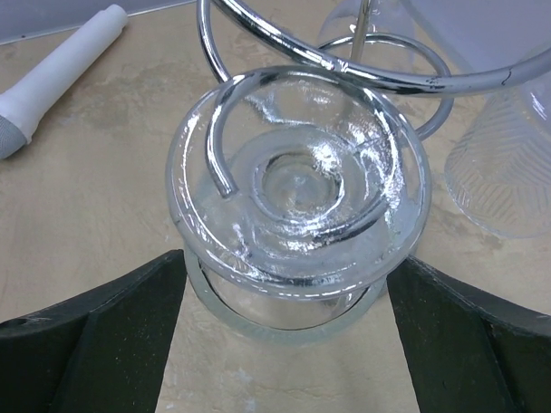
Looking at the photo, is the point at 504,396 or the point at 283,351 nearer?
the point at 504,396

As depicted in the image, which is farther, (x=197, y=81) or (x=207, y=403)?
(x=197, y=81)

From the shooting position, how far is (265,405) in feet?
0.84

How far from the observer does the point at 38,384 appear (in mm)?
67

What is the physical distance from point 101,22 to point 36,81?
11.4 centimetres

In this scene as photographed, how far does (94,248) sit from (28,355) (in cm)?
28.0

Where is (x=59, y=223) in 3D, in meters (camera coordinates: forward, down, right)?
(0.332, 0.016, -0.199)

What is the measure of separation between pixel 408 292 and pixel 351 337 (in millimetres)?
179

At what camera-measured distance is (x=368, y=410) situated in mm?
253

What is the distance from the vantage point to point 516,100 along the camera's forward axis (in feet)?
0.47

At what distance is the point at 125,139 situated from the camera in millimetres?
377

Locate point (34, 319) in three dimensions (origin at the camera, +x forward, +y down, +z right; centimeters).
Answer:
(8.1, 2.6, -5.5)

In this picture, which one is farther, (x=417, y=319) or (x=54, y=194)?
(x=54, y=194)

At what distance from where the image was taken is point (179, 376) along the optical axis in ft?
0.88

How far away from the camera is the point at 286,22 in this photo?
467 millimetres

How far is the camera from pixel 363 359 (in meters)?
0.27
